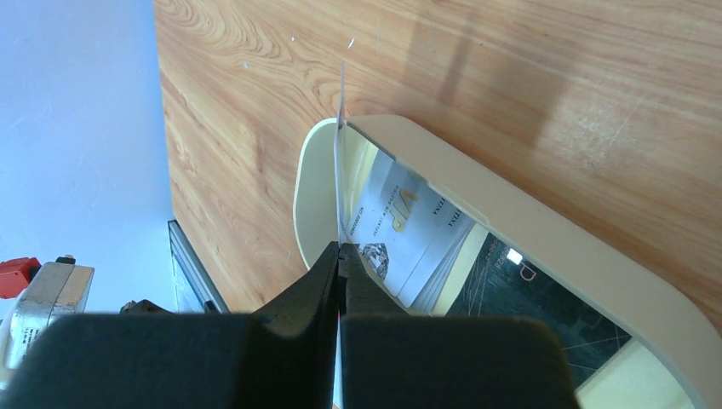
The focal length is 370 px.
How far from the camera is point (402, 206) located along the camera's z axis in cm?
19.1

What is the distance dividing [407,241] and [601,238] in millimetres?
88

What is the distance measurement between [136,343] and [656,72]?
0.14 metres

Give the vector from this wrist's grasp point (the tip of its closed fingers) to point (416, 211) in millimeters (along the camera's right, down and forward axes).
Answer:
(36, -15, 34)

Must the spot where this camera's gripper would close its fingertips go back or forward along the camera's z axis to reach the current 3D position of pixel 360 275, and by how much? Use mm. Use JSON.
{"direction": "back", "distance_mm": 46}

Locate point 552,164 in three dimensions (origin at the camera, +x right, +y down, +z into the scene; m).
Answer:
(0.075, -0.015, 0.140)

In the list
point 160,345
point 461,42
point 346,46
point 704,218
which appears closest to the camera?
point 160,345

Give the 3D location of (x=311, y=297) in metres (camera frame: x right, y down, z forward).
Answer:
(-0.011, 0.023, 0.087)

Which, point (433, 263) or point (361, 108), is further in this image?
point (361, 108)

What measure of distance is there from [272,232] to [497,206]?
26.3 centimetres

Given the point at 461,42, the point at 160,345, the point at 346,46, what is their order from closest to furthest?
1. the point at 160,345
2. the point at 461,42
3. the point at 346,46

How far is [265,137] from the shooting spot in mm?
321

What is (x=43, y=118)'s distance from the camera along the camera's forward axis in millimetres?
514

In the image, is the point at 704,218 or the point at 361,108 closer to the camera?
the point at 704,218

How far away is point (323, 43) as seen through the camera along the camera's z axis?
0.757ft

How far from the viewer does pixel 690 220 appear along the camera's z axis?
112 millimetres

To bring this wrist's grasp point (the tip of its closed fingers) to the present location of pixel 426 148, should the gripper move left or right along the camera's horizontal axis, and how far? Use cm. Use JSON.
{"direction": "right", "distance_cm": 3.4}

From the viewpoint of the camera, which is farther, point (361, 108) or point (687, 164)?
point (361, 108)

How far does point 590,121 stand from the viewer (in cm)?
12.6

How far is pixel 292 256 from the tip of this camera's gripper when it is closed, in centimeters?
19.2

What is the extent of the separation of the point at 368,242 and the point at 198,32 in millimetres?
320

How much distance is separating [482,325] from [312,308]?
0.05 metres

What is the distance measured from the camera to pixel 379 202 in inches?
8.03

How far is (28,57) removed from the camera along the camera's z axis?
470 mm

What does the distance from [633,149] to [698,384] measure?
0.07 metres

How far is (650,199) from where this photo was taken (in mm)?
118

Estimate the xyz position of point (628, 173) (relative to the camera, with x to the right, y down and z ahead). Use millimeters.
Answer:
(91, -10, 121)
